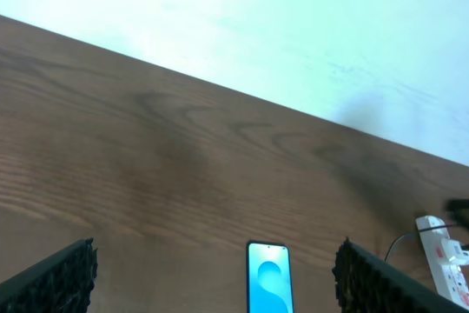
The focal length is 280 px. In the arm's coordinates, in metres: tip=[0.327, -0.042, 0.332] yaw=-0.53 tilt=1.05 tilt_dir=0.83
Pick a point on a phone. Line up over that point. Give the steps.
Phone: at (269, 273)
Where the gripper would land: (127, 310)
Gap right in the image ≈ 0.208 m
Gap up in the image ≈ 0.058 m
Image right, in the arm's axes = (cos(yaw), sin(yaw)) = (cos(-0.53), sin(-0.53)) = (0.863, -0.506)
Image up, in the arm's axes = (-sin(yaw), cos(yaw)) = (0.506, 0.863)
Move = gap right × image right + gap up × image up = 0.208 × (0.863, -0.506) + 0.058 × (0.506, 0.863) = (0.209, -0.055) m
Goal = tip + move = (0.327, -0.042) + (0.209, -0.055) = (0.536, -0.097) m
Length of the move = √(0.209² + (-0.055)²) = 0.216 m
Already lined up (within 0.02 m)? 0.216 ≥ 0.02, so no
